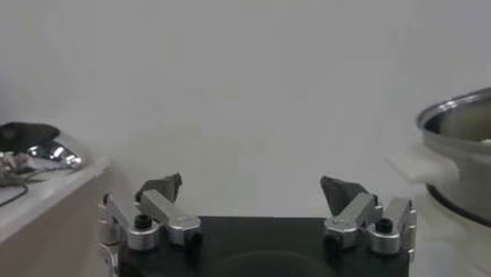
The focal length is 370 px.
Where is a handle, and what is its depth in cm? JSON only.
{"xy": [423, 167], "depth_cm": 33.8}
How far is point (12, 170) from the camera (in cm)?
62.1
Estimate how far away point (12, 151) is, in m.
0.62
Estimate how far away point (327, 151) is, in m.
0.66
